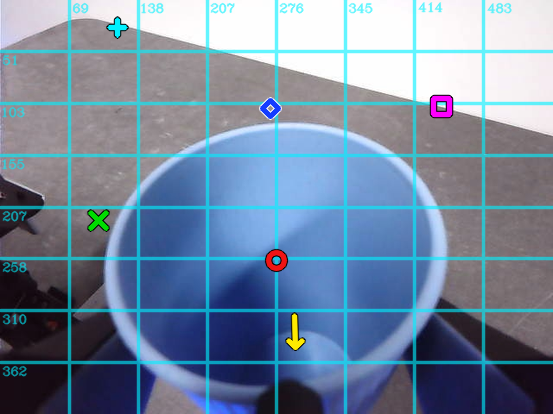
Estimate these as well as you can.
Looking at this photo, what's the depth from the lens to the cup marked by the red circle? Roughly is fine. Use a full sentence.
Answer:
From the lens, the cup marked by the red circle is about 14 centimetres away.
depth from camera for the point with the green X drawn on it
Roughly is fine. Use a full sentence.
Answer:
In this image, the depth of the point with the green X drawn on it is roughly 47 centimetres.
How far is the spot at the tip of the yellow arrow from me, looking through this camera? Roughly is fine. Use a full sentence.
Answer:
From where the picture was taken, the spot at the tip of the yellow arrow is about 16 centimetres away.
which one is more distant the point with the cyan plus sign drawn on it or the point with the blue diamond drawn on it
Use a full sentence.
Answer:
In this photo, of the point with the cyan plus sign drawn on it and the point with the blue diamond drawn on it, the more distant one is the point with the cyan plus sign drawn on it.
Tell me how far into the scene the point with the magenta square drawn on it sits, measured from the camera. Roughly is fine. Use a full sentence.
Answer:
The depth of the point with the magenta square drawn on it is 69 centimetres.
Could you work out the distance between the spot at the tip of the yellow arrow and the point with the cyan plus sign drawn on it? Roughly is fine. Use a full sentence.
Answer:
Going straight from the spot at the tip of the yellow arrow to the point with the cyan plus sign drawn on it covers 91 centimetres.
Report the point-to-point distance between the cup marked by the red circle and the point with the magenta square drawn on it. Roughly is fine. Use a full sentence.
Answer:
The cup marked by the red circle and the point with the magenta square drawn on it are 65 centimetres apart.
